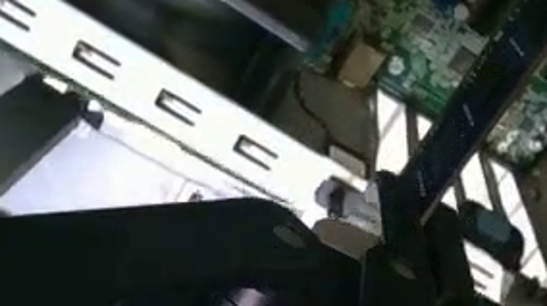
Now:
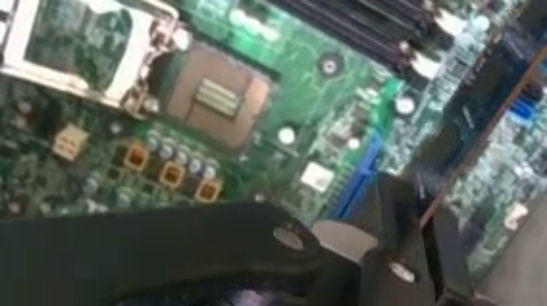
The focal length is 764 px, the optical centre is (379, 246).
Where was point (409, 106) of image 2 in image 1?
out of view
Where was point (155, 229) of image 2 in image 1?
on the gripper
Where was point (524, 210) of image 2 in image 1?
out of view
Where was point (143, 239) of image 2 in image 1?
on the gripper
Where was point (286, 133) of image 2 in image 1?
out of view
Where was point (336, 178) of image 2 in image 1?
out of view
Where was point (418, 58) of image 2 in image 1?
out of view
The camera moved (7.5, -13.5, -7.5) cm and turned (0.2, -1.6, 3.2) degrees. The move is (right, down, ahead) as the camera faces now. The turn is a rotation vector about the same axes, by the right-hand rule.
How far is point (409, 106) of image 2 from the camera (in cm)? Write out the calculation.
In image 1: out of view, so can't triangulate
Depth ~ 35.2 cm
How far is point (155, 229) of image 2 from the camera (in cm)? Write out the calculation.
In image 1: it moves with the camera, so can't triangulate
Depth ~ 9.5 cm
